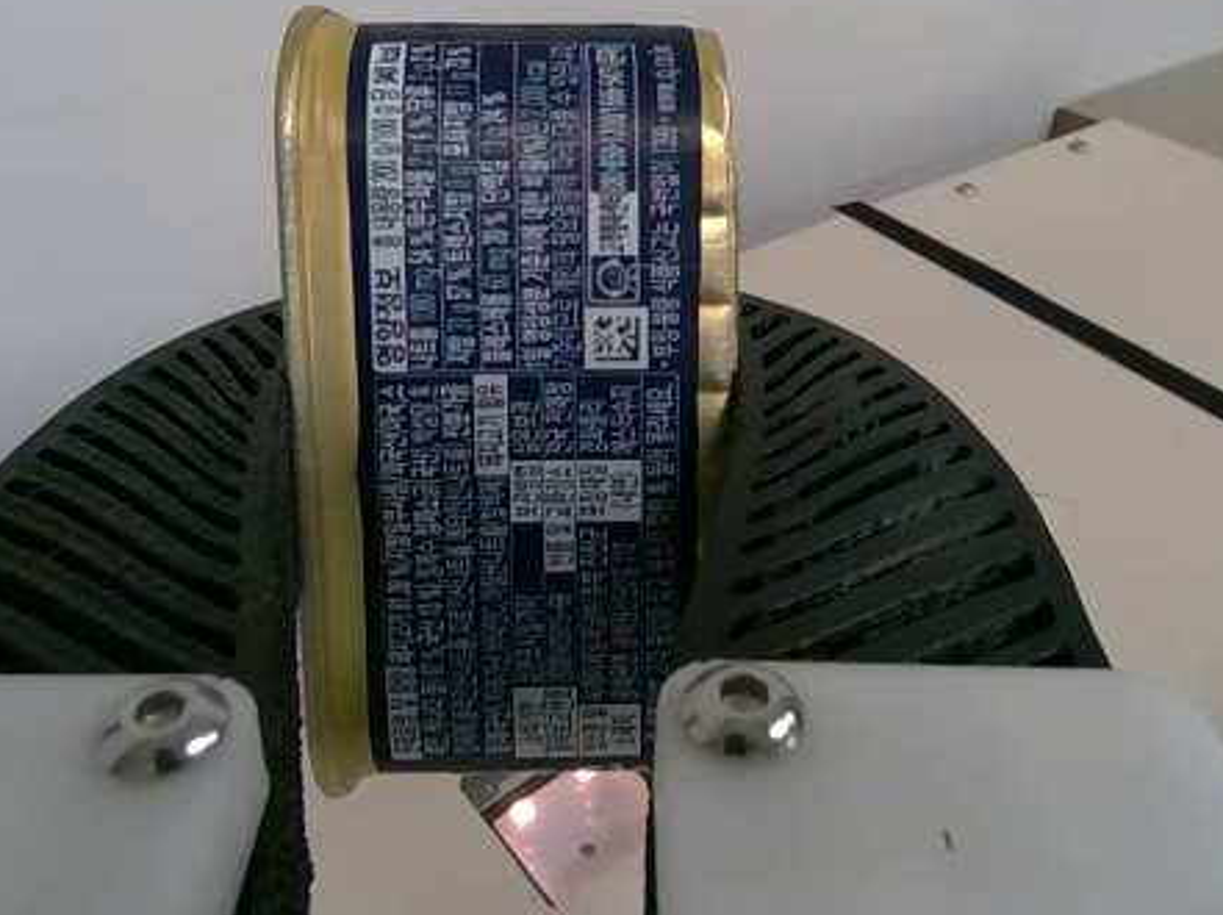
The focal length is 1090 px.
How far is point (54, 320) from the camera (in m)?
0.451
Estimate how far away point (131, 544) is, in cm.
8.9
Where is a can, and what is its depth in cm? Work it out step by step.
Pixel: (508, 203)
Edges: (500, 27), (528, 766)
Span in pixels = sqrt((528 - 500)^2 + (766 - 27)^2) = 740 px
Physical span ≈ 7.9 cm
Depth = focal length * physical span / span in pixels = 1090 * 7.9 / 740 = 11.6 cm
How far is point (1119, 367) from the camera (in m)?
0.573
